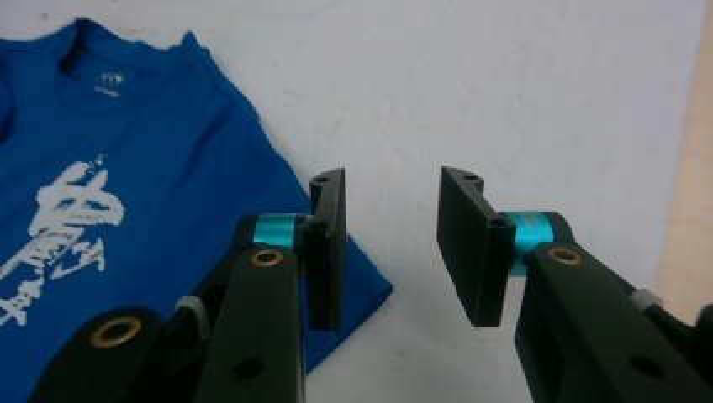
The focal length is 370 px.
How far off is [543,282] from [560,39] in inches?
6.64

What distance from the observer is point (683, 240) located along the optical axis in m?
0.12

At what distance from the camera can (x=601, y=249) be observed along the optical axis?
12.9cm

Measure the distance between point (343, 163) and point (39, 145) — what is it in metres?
0.20

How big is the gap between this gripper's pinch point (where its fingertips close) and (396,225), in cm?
4.0

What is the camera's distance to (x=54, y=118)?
0.24 m

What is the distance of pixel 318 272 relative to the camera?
83mm

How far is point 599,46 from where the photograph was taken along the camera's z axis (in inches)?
6.96

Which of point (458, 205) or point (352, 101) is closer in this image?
point (458, 205)

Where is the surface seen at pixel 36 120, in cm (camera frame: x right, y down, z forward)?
(-21.7, -5.6, 24.6)

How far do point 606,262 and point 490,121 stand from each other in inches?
2.99

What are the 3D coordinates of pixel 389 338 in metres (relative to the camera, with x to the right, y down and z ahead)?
(0.012, 0.048, 0.130)

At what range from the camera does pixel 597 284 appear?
64 mm

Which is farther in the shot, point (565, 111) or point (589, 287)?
point (565, 111)

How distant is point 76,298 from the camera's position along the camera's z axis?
16.1cm

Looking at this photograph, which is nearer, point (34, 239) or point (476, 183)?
point (476, 183)

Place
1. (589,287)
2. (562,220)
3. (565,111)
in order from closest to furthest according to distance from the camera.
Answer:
(589,287) → (562,220) → (565,111)

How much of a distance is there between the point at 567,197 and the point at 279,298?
12.5 cm

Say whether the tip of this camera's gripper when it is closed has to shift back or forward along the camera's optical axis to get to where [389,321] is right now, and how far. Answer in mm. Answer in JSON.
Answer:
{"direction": "forward", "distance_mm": 20}

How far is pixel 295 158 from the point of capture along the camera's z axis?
7.20 inches

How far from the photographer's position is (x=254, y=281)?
2.63 inches

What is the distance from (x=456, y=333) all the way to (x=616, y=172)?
0.09 metres

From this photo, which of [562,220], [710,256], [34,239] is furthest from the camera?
[34,239]

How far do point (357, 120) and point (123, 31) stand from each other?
0.767ft

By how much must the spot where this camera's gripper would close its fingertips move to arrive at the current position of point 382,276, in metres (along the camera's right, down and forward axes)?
(0.002, 0.020, 0.029)

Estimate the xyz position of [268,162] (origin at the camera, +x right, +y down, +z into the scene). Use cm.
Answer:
(-4.1, -1.9, 17.3)

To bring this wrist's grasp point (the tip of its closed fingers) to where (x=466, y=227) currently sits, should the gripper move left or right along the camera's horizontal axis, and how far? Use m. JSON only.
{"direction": "right", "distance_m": 0.019}
